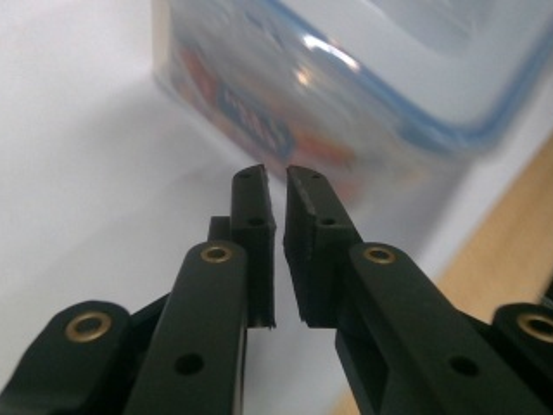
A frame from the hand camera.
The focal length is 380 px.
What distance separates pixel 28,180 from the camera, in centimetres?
12.5 centimetres.
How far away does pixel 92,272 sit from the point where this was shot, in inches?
4.6 inches.
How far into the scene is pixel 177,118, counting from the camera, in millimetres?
155 millimetres.
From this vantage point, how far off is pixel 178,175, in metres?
0.143 metres.
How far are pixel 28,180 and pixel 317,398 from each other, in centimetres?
12.3 centimetres.
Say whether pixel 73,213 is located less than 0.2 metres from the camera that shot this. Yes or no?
Yes.
